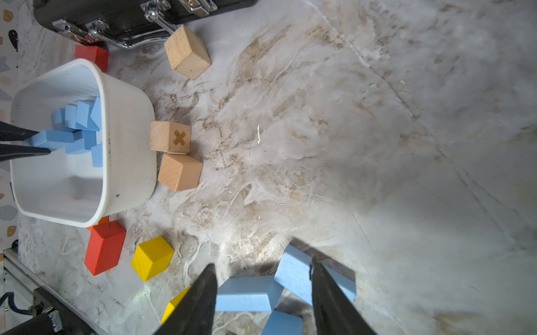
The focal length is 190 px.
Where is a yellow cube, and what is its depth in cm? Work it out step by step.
Position in the image: (153, 253)
Edge pixels: (141, 243), (162, 271)
Size in pixels = sqrt((162 - 141)**2 + (271 - 243)**2) = 35 px
Physical size ~ 4.1 cm
Distance from the camera = focal length * physical size / size in pixels = 190 * 4.1 / 35 = 22.3 cm
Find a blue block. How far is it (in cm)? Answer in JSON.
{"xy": [250, 293], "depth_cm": 16.2}
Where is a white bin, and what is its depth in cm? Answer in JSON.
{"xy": [68, 192], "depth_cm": 31.3}
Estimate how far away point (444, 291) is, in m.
0.130
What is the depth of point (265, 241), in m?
0.184
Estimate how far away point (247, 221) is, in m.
0.192
